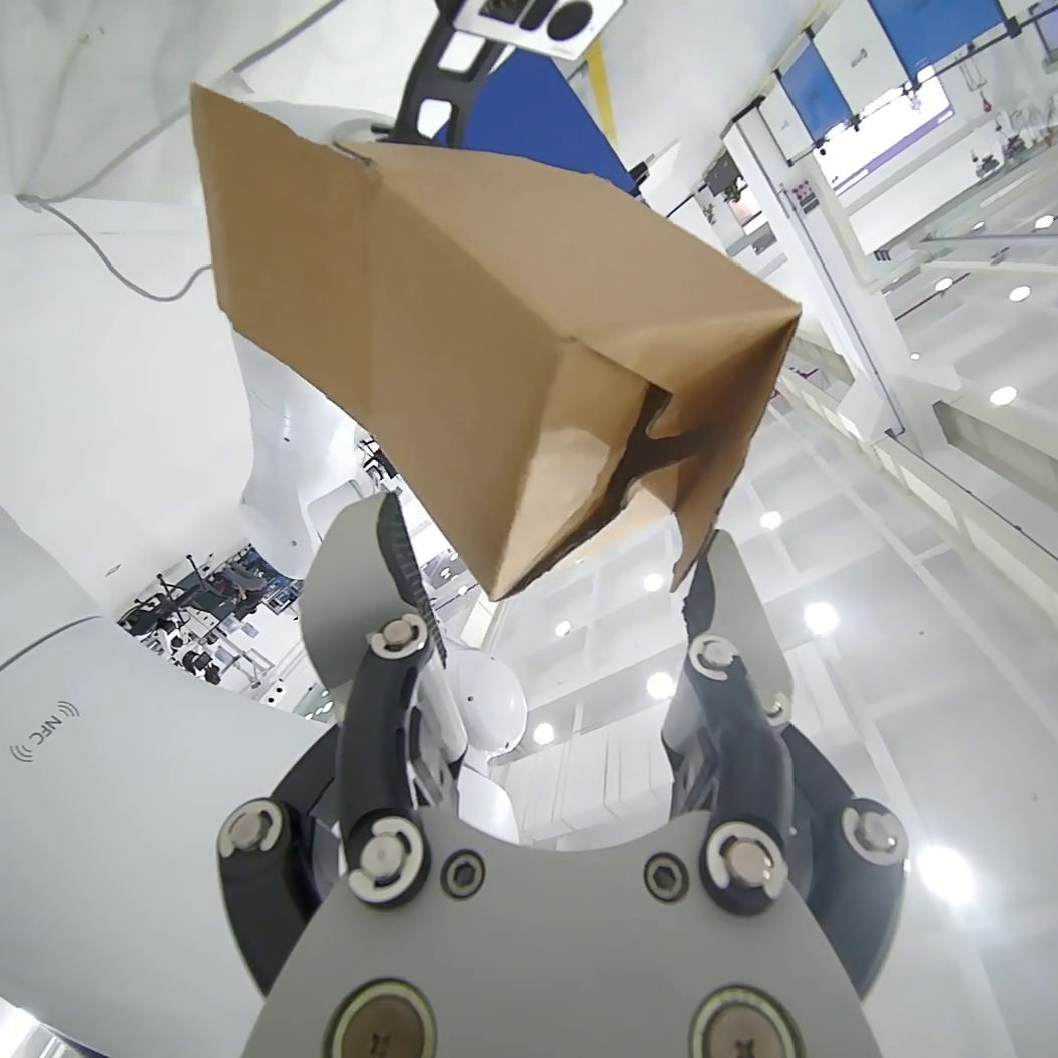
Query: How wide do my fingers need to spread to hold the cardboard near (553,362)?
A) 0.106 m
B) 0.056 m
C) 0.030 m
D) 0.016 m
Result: A) 0.106 m
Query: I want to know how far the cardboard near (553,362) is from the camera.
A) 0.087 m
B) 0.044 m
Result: A) 0.087 m
